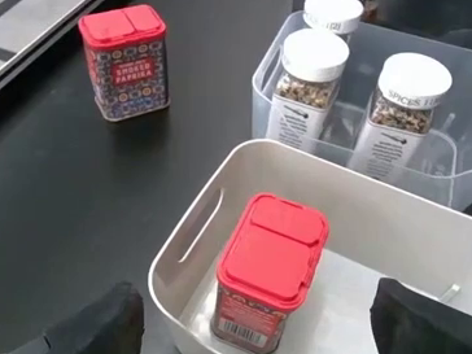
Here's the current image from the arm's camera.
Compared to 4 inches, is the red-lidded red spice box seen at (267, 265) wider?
no
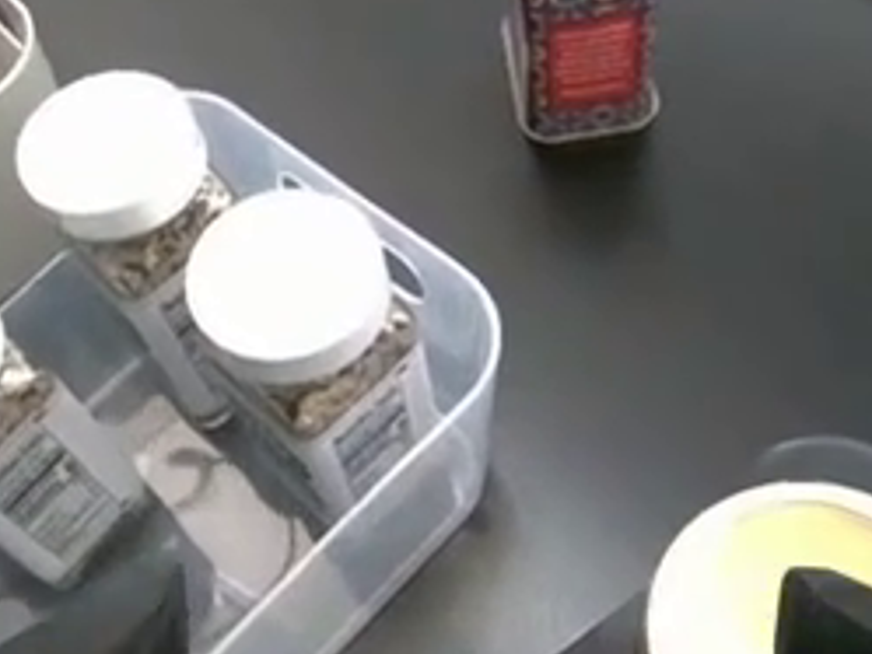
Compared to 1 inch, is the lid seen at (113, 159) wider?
yes
